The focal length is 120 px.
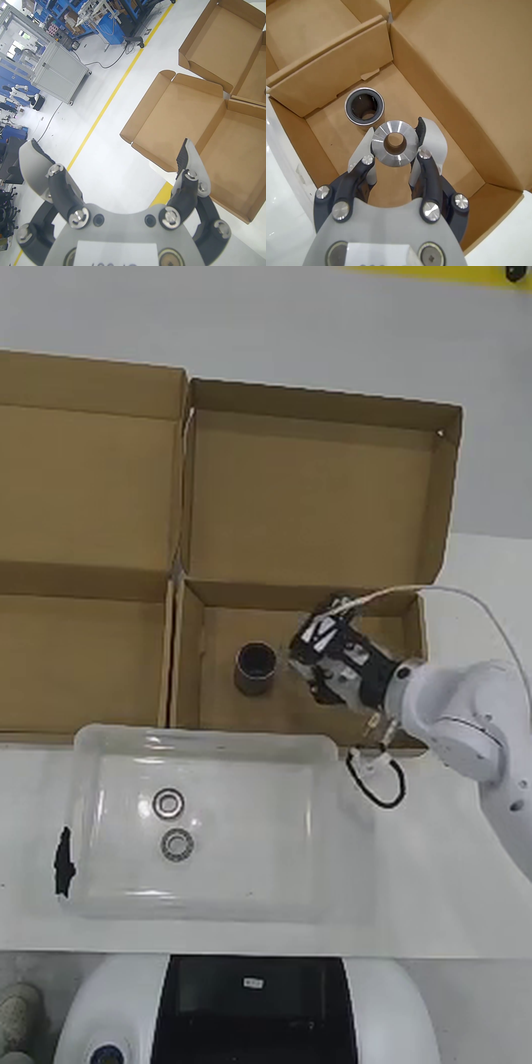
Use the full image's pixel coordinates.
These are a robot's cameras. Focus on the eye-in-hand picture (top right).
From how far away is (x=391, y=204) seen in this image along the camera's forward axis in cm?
20.4

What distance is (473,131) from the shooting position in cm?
16.7

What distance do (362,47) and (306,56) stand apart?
0.271ft

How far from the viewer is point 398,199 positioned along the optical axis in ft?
0.68

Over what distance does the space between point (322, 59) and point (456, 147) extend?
25.5 centimetres

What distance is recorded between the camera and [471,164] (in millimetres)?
218

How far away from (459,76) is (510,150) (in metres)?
0.11

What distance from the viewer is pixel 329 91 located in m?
0.20

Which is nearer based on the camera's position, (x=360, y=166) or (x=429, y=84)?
(x=360, y=166)

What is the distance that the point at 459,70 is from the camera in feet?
0.49

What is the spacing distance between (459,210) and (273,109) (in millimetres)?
218

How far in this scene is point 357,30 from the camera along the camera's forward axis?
0.17m

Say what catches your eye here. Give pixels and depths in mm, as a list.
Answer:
- dark sleeve (365, 109): 189 mm
- cardboard box (335, 136): 209 mm

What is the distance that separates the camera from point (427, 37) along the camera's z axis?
0.508 feet

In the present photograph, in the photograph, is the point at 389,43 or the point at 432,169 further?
the point at 389,43

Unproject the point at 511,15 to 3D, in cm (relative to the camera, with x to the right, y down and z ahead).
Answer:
(12.5, -12.8, 11.6)

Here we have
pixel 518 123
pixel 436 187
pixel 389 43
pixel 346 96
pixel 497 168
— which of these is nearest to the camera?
pixel 436 187

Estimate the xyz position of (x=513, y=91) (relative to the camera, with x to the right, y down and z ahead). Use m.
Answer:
(0.131, -0.047, 0.134)
